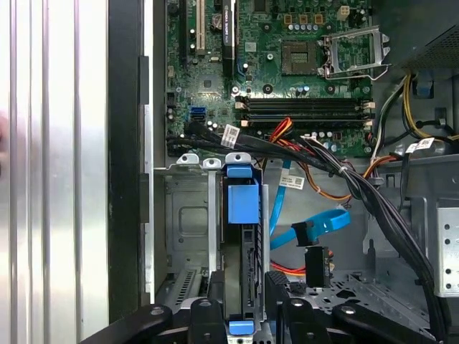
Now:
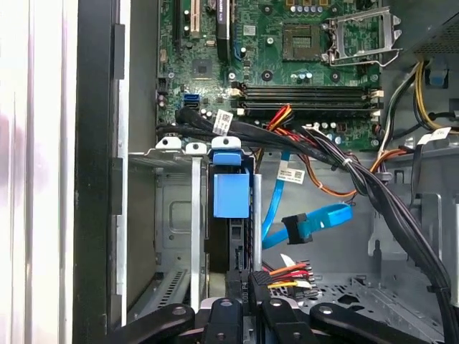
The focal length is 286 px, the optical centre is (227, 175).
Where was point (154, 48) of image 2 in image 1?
[162, 64]
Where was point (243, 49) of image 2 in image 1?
[245, 65]
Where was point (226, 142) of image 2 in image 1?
[238, 157]
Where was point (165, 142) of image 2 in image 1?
[184, 159]
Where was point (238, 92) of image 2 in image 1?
[242, 105]
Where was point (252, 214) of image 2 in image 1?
[261, 220]
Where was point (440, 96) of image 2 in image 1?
[426, 105]
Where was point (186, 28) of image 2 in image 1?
[192, 46]
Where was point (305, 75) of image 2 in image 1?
[303, 88]
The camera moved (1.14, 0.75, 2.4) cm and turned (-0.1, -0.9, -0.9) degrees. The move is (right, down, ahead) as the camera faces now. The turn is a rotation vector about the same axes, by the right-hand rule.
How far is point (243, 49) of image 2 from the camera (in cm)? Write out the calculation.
In image 1: (245, 65)
Lens distortion: small
Without the rotation = (245, 65) rotated by (0.1, 0.9, 0.9) degrees = (251, 65)
Disparity in y = 65 - 49 = 16 px
Pixels from centre = 65 - 175 = -110 px
Depth = (focal length · move down - pixels from centre · move ahead) / disparity = (286 · 0.75 - (-110) · 2.4) / 16 = (214.5 - (-264)) / 16 = 478.5 / 16 = 29.9 cm
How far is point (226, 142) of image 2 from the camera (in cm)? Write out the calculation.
In image 1: (238, 157)
Lens distortion: small
Without the rotation = (238, 157) rotated by (0.1, 0.9, 0.9) degrees = (243, 157)
Disparity in x = 243 - 226 = 17 px
Pixels from centre = 243 - 227 = 16 px
Depth = (focal length · move right - pixels from centre · move ahead) / disparity = (286 · 1.14 - 16 · 2.4) / 17 = (326.04 - 38.4) / 17 = 287.64 / 17 = 16.9 cm
